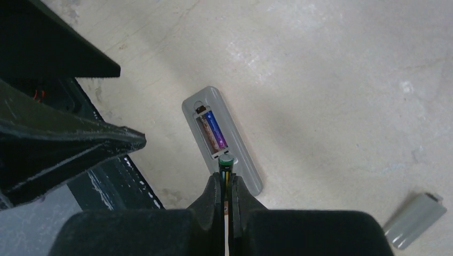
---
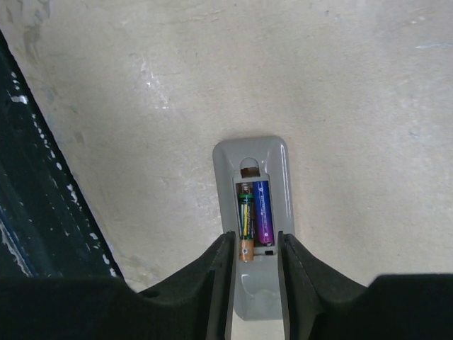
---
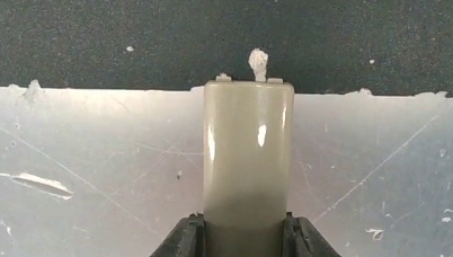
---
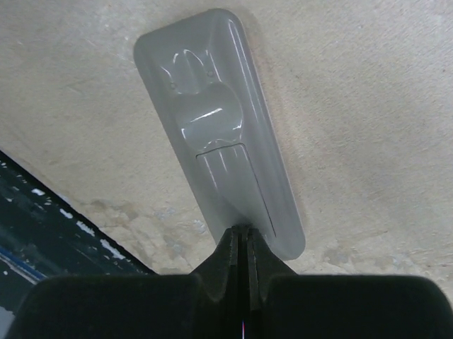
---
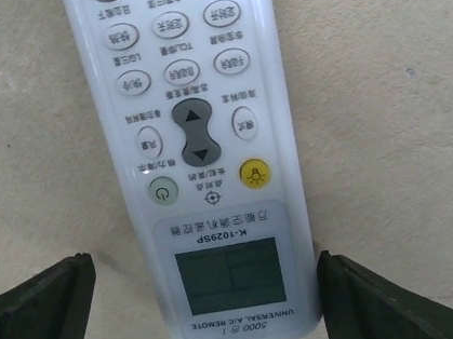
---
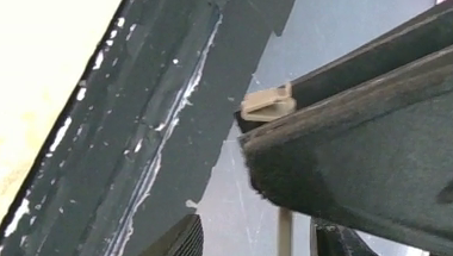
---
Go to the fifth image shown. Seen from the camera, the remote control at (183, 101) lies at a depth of one hundred eighteen millimetres.
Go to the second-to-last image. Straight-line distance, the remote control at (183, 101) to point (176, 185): twenty-three millimetres.
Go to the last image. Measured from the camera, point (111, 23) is two hundred ninety-five millimetres away.
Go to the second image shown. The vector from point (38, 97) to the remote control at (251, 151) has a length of one hundred sixty millimetres.
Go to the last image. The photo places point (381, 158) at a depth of ninety millimetres.
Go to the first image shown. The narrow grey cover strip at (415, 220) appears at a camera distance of two hundred nine millimetres.
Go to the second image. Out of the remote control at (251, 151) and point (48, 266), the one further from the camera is point (48, 266).
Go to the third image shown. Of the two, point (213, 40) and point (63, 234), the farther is point (63, 234).
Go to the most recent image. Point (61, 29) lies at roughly two hundred seventy-three millimetres from the camera.
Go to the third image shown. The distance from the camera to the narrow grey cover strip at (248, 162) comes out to one hundred thirty-one millimetres.
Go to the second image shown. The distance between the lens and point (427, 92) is one hundred eighty-six millimetres.
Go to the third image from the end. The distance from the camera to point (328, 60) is one hundred thirty-eight millimetres.
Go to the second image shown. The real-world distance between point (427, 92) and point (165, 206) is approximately one hundred ninety-seven millimetres.
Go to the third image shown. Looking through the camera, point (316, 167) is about one hundred forty-one millimetres away.
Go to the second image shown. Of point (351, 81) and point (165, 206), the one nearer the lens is point (351, 81).
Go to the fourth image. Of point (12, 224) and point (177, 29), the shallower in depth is point (177, 29).
